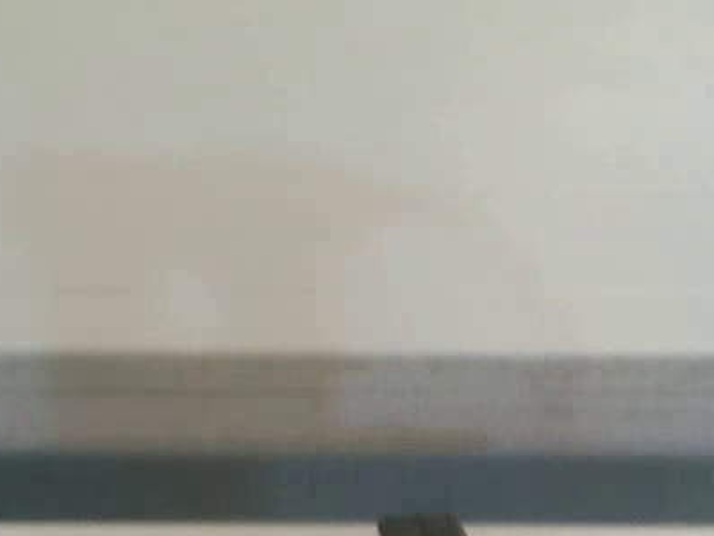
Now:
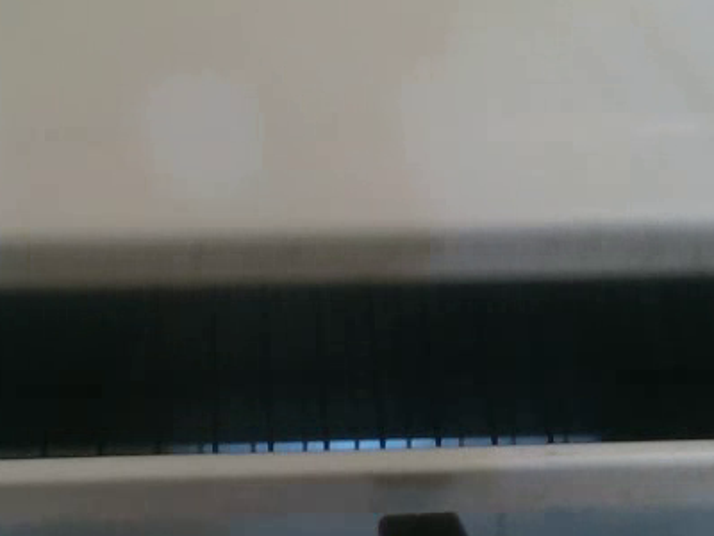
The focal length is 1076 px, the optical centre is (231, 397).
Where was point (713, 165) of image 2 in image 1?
[543, 326]
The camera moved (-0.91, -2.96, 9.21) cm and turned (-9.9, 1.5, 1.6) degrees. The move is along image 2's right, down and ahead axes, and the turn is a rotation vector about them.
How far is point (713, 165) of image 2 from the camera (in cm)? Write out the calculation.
Match in image 1: (543, 326)
Lens distortion: small
With the camera's turn undone = (543, 326) rotated by (9.9, -1.5, -1.6) degrees = (516, 128)
Parallax in x = 516 - 713 = -197 px
Pixels from centre = 516 - 231 = 285 px
Depth = (focal length · move right - pixels from centre · move ahead) / parallax = (1076 · (-0.91) - 285 · 9.21) / (-197) = (-979.16 - 2624.85) / (-197) = -3604.01 / (-197) = 18.3 cm
